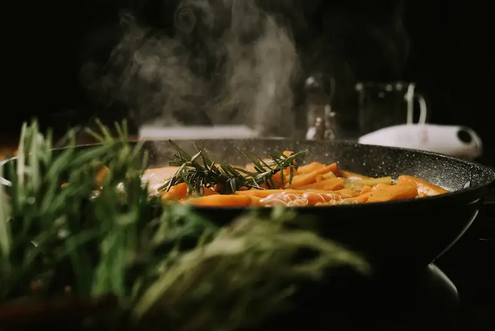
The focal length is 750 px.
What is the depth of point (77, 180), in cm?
30.9
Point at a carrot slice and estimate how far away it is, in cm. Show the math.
Pixel: (224, 201)
Edges: (184, 201), (258, 201)
Size in pixels = 258 - 184 = 74 px
Physical size ≈ 3.7 cm
Distance from the camera = focal length × physical size / size in pixels = 750 × 3.7 / 74 = 37.5 cm
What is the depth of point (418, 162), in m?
0.539
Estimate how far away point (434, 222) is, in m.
0.353
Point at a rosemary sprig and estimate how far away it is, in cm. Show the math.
Pixel: (225, 172)
Edges: (166, 181), (297, 167)
Size in pixels = √((297 - 166)² + (181 - 167)²) = 132 px
Physical size ≈ 8.1 cm
Distance from the camera = focal length × physical size / size in pixels = 750 × 8.1 / 132 = 46.0 cm
